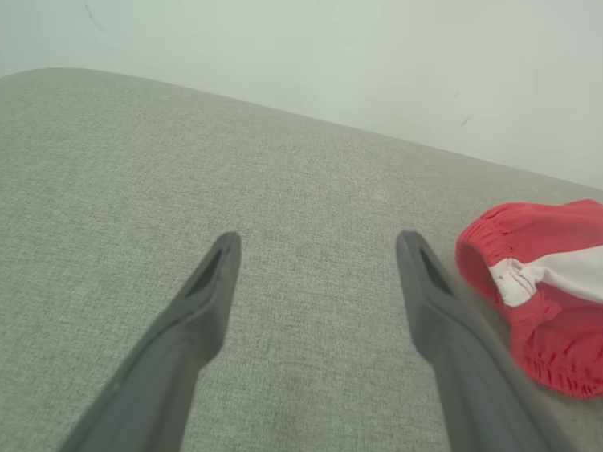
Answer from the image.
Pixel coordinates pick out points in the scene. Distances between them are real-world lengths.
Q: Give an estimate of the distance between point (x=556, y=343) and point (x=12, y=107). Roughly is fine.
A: 18 inches.
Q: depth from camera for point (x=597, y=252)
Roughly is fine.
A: 8 inches.
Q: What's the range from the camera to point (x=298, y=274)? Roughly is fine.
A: 9 inches.
